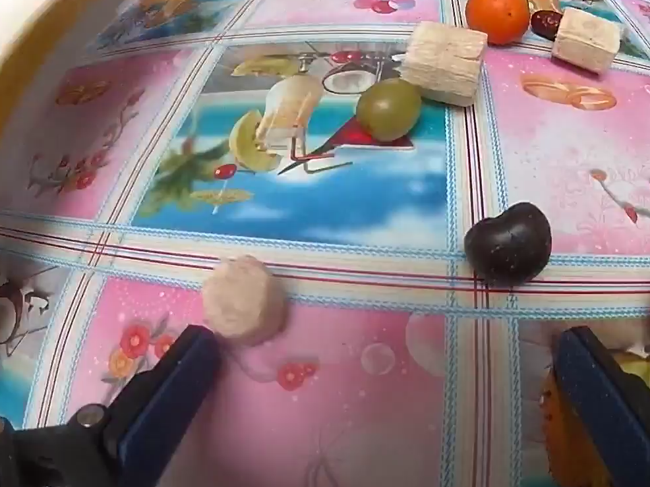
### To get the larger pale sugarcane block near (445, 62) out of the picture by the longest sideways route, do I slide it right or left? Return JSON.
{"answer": "left"}

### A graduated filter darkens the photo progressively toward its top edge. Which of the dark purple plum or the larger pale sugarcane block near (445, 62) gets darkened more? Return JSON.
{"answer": "the larger pale sugarcane block"}

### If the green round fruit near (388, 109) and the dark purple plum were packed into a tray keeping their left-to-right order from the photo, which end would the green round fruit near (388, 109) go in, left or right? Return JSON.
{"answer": "left"}

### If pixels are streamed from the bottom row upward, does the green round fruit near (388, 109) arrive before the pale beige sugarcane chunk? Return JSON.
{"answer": "no"}

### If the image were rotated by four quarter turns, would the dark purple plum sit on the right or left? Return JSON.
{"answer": "right"}

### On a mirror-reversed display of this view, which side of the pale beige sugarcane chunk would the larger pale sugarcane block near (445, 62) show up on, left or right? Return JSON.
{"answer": "left"}

